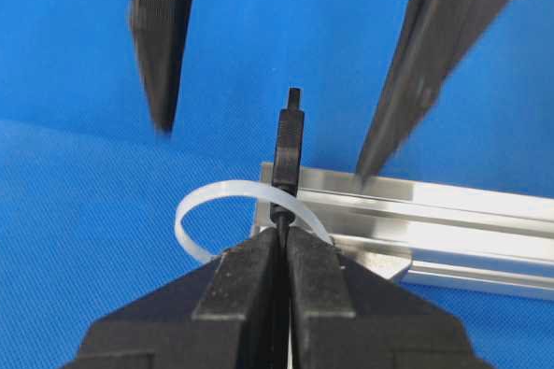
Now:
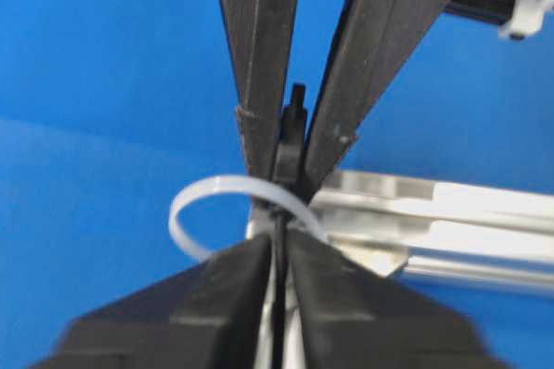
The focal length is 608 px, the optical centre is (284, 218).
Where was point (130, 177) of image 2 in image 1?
[134, 185]
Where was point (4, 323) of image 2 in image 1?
[9, 328]
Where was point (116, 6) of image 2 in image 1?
[121, 16]
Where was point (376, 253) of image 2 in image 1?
[380, 255]
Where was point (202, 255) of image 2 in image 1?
[206, 257]
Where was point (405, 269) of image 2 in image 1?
[410, 271]
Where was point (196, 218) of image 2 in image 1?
[200, 224]
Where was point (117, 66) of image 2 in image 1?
[122, 76]
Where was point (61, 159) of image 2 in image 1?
[66, 166]
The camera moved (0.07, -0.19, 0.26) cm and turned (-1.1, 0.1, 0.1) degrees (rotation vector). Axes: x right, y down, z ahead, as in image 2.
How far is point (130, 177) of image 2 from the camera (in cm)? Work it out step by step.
Same point in image 1: (134, 185)
Lens distortion: small
With the camera's turn undone = (134, 185) rotated by (1.1, -0.1, -0.1) degrees = (133, 174)
Disparity in x = 133 − 130 = 3 px, too small to triangulate
Depth ≈ 24.4 cm
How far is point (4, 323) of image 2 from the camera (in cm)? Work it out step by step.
Same point in image 1: (9, 328)
Lens distortion: small
With the camera's turn undone = (9, 328) rotated by (1.1, -0.1, -0.1) degrees = (9, 317)
Disparity in y = 317 − 323 = -6 px, too small to triangulate
Depth ≈ 21.0 cm
